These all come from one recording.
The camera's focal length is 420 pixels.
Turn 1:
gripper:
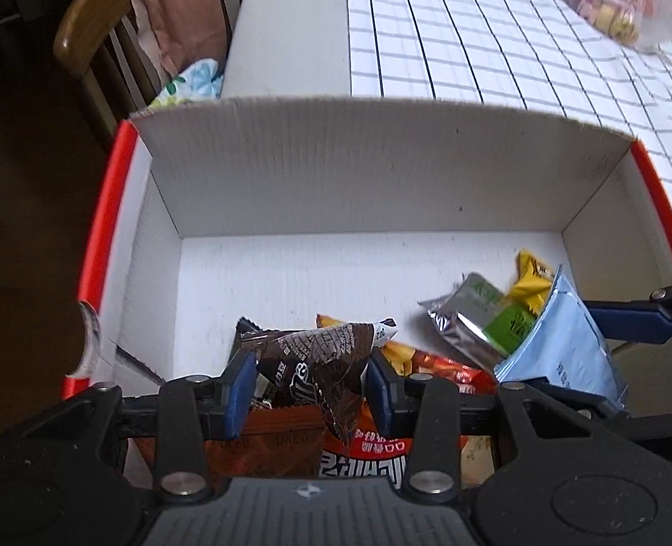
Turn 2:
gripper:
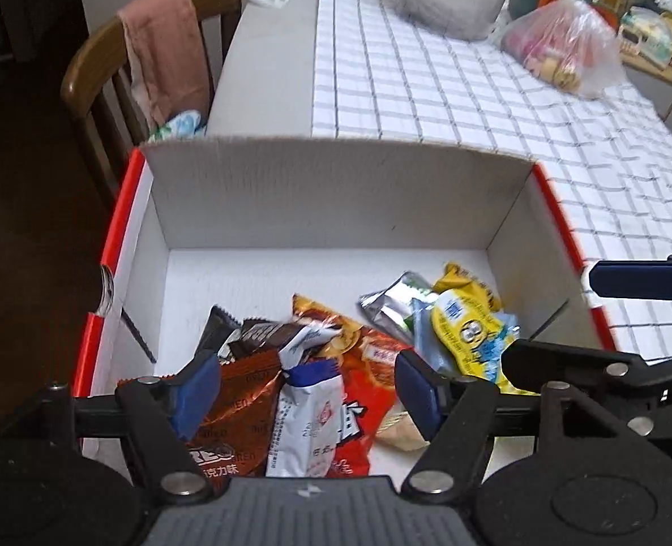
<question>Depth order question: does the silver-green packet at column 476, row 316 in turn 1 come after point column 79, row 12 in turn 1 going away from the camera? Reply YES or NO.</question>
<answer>NO</answer>
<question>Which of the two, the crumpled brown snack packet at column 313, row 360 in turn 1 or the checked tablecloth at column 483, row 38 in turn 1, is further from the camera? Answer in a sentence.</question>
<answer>The checked tablecloth is the more distant one.</answer>
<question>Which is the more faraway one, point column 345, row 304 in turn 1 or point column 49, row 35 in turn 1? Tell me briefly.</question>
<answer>Farther: point column 49, row 35 in turn 1</answer>
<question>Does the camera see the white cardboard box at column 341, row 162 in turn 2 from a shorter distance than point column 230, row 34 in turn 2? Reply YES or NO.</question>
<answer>YES</answer>
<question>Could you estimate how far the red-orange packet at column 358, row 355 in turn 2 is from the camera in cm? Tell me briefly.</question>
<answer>Roughly 24 centimeters.</answer>
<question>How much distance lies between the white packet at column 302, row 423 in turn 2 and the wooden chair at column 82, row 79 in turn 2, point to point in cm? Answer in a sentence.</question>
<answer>It's about 53 centimeters.</answer>
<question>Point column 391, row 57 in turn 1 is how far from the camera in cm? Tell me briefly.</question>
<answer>Roughly 36 centimeters from the viewpoint.</answer>
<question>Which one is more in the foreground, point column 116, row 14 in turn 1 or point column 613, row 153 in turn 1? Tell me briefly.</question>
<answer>Point column 613, row 153 in turn 1, it seems.</answer>
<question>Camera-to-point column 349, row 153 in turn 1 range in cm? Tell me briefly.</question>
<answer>Somewhere near 21 centimeters.</answer>
